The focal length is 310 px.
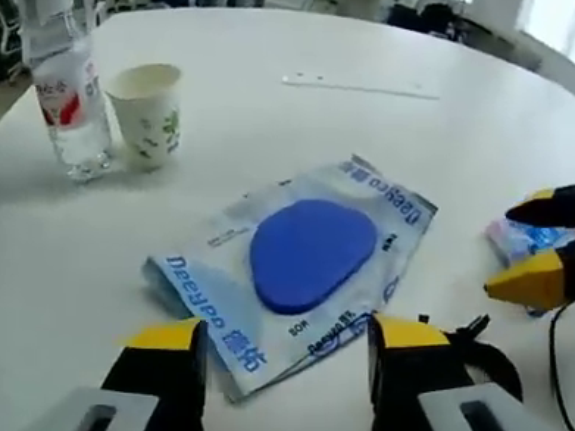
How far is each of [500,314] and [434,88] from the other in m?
0.468

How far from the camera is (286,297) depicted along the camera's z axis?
0.196 m

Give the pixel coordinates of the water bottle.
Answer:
(71,100)

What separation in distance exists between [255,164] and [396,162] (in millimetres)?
157

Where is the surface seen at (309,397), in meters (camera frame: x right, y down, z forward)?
(0.014, 0.109, 0.163)

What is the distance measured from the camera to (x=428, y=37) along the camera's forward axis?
0.914 meters

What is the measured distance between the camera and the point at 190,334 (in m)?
0.095

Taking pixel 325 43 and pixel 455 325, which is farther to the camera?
pixel 325 43

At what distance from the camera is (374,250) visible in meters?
0.239

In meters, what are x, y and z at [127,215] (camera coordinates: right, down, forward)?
(-0.132, 0.002, 0.234)

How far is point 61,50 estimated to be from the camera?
16.7 cm

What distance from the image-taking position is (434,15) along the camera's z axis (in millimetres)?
1960

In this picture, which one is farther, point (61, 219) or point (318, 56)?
point (318, 56)

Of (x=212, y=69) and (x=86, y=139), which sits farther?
(x=212, y=69)

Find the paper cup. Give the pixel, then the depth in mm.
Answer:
(144, 115), 224 mm

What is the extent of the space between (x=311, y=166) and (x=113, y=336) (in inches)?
9.08

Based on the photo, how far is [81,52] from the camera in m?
0.181

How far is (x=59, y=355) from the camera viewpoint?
148 millimetres

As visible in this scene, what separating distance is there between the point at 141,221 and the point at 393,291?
200mm

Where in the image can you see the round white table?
(394, 34)
